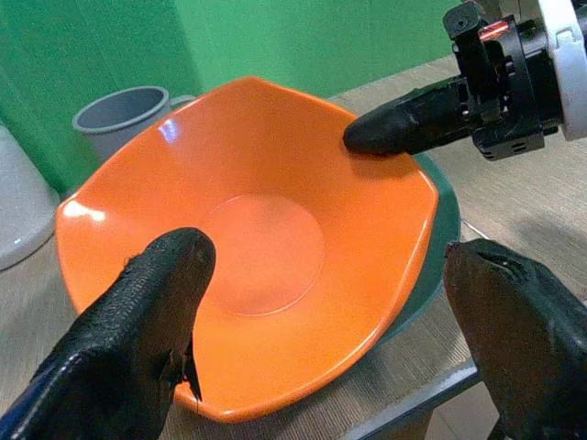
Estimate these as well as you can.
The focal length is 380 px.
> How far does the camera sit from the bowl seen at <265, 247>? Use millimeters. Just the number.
255
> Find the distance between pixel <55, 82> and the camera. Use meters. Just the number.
0.356
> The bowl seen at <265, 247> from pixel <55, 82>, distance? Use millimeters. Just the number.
278
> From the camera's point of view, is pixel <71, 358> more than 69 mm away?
No.
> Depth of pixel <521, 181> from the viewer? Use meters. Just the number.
0.310
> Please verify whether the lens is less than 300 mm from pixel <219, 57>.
No.
